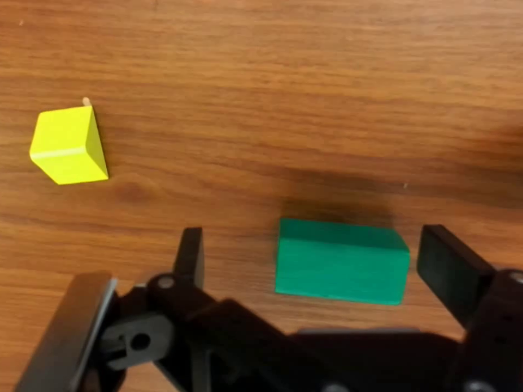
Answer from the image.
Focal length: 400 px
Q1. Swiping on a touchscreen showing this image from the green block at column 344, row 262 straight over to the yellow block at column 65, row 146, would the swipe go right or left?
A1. left

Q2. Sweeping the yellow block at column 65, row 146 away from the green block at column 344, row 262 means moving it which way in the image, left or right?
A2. left

